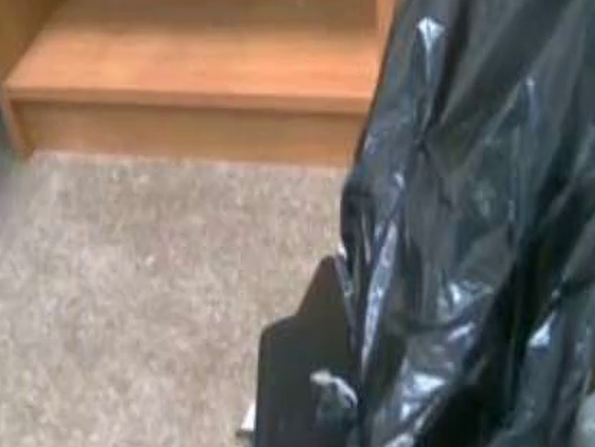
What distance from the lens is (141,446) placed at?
19.78 inches

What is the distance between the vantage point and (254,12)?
722 millimetres

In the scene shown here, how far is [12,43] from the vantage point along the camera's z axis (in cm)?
69.3

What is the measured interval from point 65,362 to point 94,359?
0.024 meters

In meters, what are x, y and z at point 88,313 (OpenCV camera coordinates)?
(-0.179, 0.058, 0.590)

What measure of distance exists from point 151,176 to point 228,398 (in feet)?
0.766

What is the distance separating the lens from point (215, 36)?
70.3cm

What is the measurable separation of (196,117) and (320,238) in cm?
15.5

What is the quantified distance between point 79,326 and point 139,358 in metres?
0.065

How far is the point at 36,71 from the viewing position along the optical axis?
27.31 inches

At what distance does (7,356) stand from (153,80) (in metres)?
0.234

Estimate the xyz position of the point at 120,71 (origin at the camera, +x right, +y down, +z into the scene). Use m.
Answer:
(-0.172, -0.109, 0.681)

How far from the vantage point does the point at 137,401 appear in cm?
52.8

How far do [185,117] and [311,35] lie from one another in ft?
0.443

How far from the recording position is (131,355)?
0.557m

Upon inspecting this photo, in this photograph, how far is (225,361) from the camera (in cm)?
54.4

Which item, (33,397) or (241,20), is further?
(241,20)

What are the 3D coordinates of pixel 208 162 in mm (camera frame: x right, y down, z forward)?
(-89, -44, 695)

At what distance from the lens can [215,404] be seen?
1.712 feet
